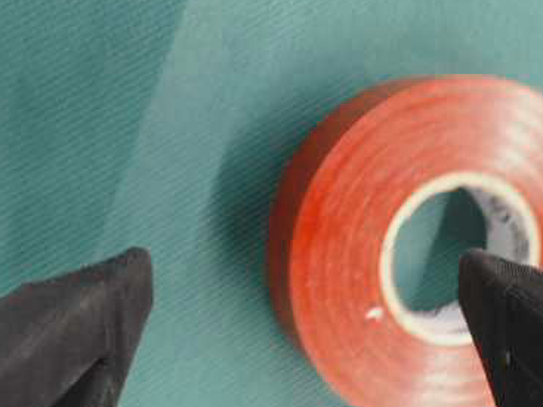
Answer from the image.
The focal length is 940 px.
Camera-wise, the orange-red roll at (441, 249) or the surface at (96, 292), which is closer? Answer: The surface at (96, 292)
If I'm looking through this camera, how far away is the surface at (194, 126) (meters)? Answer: 0.195 meters
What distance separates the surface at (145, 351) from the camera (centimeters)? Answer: 19.8 centimeters
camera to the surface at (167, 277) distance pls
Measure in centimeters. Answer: 19.8 centimeters
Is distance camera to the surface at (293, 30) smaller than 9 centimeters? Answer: No
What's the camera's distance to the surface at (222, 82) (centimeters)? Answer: 19.5 centimeters
